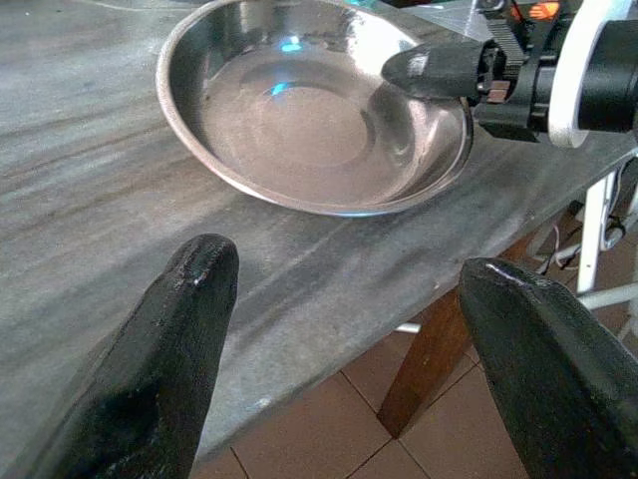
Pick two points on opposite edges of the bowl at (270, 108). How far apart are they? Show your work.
True size ≈ 16.7 cm
Edge pixels: (162, 108), (467, 108)
Size in the image = 467 − 162 = 305 px
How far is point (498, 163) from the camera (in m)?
0.242
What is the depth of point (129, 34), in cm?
33.1
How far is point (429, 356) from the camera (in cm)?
62.7
